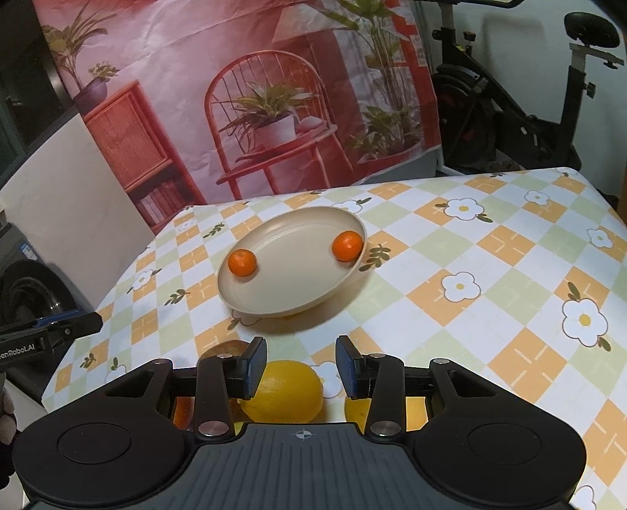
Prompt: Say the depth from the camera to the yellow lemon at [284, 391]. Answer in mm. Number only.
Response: 193

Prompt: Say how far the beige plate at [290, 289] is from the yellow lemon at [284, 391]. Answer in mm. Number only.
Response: 163

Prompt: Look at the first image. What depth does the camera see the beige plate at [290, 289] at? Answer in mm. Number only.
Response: 343

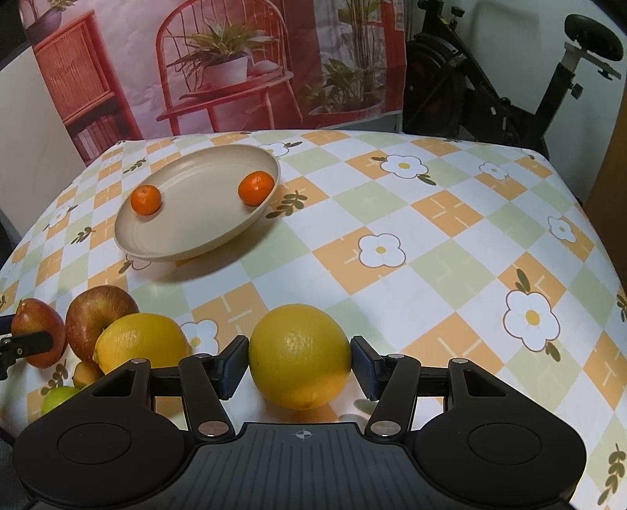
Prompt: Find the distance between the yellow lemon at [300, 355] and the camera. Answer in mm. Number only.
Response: 116

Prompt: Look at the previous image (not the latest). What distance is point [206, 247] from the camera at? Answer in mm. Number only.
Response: 504

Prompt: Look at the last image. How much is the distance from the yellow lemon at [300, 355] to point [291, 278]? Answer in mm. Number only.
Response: 118

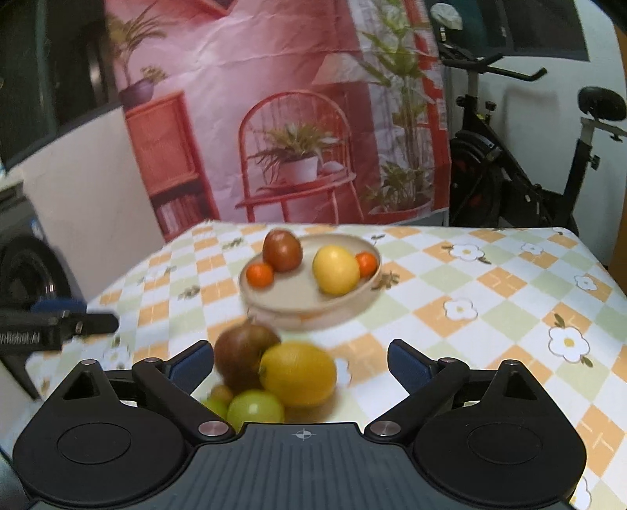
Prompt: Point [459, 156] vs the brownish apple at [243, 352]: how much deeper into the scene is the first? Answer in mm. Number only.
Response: 920

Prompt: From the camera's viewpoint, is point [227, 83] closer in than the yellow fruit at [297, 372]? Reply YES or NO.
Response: NO.

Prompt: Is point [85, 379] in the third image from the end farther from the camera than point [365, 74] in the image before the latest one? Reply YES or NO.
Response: NO.

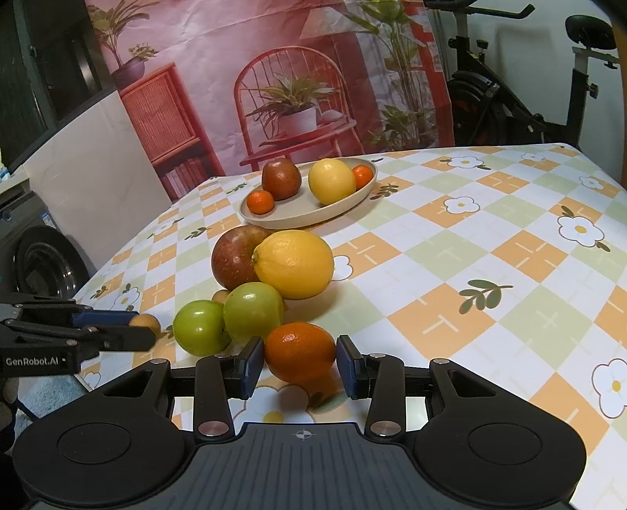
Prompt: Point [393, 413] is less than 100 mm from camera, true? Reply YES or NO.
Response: YES.

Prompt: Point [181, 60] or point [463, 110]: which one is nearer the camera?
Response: point [181, 60]

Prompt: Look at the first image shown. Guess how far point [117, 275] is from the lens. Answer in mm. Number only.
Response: 1210

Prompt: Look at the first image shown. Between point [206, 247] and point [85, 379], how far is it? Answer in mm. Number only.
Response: 316

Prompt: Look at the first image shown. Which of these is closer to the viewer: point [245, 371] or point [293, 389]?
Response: point [245, 371]

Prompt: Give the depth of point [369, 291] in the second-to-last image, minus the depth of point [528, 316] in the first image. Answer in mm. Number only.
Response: 160

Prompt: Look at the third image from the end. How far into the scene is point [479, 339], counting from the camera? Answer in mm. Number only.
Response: 173

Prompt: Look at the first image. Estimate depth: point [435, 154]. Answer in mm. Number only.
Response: 1165

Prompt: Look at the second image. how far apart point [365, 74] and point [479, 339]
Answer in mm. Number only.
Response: 1092

